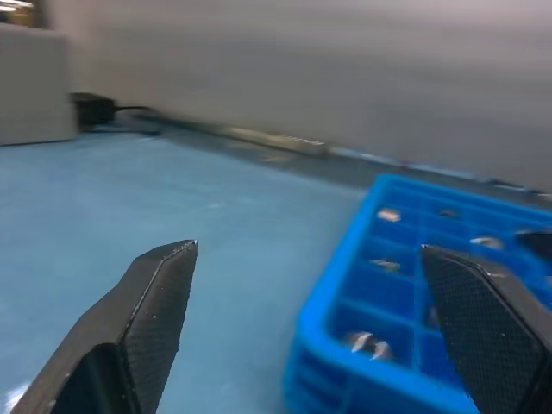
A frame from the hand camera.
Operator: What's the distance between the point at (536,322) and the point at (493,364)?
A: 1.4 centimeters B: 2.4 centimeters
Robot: A: 1.4 centimeters
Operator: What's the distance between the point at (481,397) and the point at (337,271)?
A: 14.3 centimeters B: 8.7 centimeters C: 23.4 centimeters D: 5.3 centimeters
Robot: A: 14.3 centimeters
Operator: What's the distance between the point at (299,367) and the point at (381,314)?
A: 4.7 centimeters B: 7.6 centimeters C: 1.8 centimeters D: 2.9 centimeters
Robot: B: 7.6 centimeters
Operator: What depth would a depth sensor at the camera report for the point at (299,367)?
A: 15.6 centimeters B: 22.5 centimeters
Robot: A: 15.6 centimeters
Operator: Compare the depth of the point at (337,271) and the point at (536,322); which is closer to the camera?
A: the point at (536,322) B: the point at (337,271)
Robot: A: the point at (536,322)
